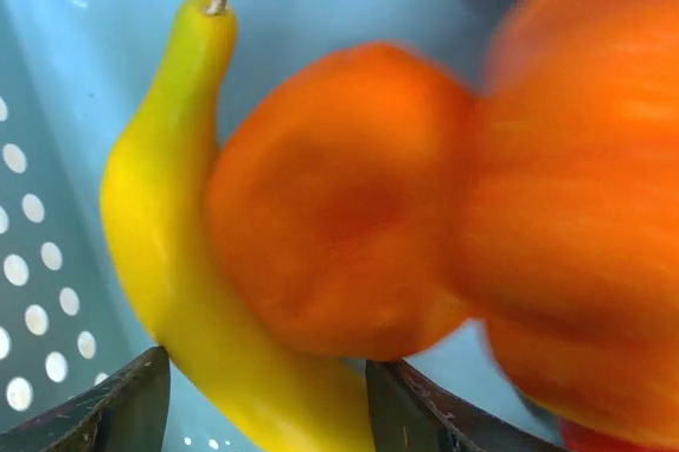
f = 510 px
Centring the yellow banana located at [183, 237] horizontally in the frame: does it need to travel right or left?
Right
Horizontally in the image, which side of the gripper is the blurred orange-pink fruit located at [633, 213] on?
Right
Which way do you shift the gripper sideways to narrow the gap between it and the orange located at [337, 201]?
Right
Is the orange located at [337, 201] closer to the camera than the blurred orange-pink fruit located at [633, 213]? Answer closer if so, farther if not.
Farther
